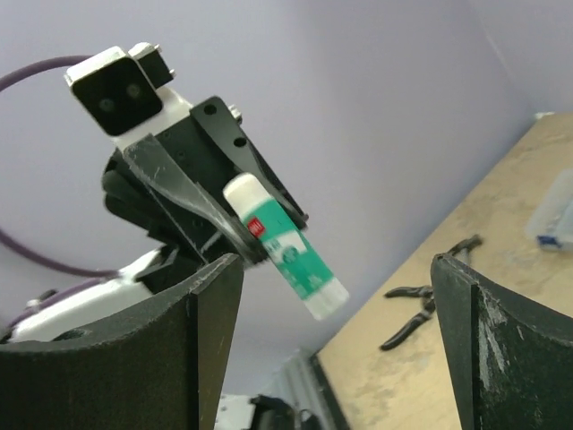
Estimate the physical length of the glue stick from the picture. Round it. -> Around 8 cm
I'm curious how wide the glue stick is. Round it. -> Around 2 cm
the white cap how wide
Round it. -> Around 2 cm
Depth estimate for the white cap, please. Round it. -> Around 18 cm
